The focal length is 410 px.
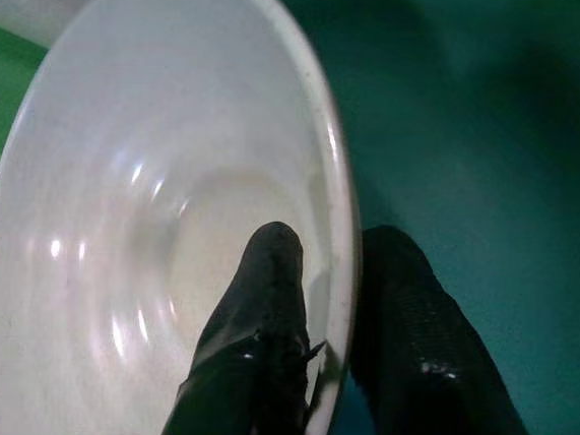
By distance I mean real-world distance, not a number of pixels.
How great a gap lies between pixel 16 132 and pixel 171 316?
92mm

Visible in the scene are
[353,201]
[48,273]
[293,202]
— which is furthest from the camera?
[48,273]

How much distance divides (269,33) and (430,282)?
0.203ft

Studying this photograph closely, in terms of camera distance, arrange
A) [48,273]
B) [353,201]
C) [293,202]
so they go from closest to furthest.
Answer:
[353,201], [293,202], [48,273]

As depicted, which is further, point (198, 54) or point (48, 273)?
point (48, 273)

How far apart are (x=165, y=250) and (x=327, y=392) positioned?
11.9 centimetres

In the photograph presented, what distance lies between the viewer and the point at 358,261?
69mm

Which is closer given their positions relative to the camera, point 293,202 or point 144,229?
point 293,202

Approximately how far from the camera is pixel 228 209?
0.15 metres

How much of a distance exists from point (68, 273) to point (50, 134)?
2.26 inches

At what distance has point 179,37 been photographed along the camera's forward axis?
127mm

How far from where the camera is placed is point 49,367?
0.542 ft

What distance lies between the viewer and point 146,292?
17.0 cm

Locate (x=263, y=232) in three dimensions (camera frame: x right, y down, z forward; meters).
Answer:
(-0.006, 0.003, 0.091)

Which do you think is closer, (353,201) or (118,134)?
(353,201)

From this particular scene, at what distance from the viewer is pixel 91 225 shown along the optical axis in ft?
0.57

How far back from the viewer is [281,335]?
0.07 metres

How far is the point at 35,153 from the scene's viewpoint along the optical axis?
6.28 inches

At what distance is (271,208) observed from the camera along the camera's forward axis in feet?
0.44

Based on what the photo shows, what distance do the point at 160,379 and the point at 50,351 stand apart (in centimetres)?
4.9

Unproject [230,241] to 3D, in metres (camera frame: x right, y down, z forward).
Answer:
(-0.022, 0.009, 0.150)

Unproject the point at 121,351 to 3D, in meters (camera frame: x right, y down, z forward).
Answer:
(-0.067, 0.053, 0.166)

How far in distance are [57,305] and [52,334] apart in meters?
0.01
